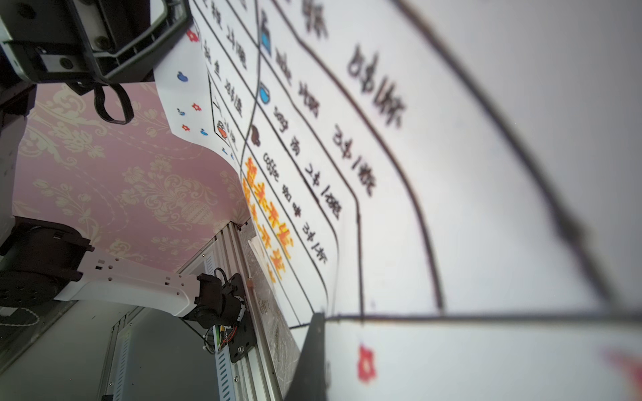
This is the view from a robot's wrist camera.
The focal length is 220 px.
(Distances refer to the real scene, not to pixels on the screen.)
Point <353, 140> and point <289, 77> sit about 34 mm from each other.
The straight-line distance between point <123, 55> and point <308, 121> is 145 mm.
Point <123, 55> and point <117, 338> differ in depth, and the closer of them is point <123, 55>.
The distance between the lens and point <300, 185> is 98 mm.
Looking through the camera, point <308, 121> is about 72 mm away.
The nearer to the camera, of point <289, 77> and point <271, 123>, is point <289, 77>.
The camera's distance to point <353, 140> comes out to 56 mm.
